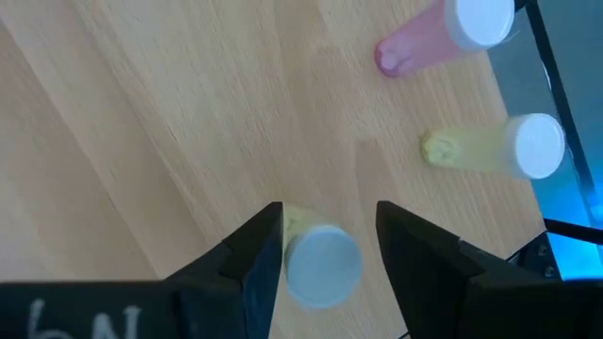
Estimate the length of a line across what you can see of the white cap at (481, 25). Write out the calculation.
True size ≈ 2.4 cm
Edge pixels: (446, 25), (511, 25)
Size in the image = 511 - 446 = 65 px
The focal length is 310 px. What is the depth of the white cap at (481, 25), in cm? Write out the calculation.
Distance from the camera = focal length · true size / size in the image = 310 · 2.4 / 65 = 11.4 cm
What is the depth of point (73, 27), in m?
0.165
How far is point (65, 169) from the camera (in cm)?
16.9
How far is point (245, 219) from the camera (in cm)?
15.3
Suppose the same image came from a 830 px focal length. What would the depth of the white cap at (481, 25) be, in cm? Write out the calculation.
Distance from the camera = focal length · true size / size in the image = 830 · 2.4 / 65 = 30.6 cm
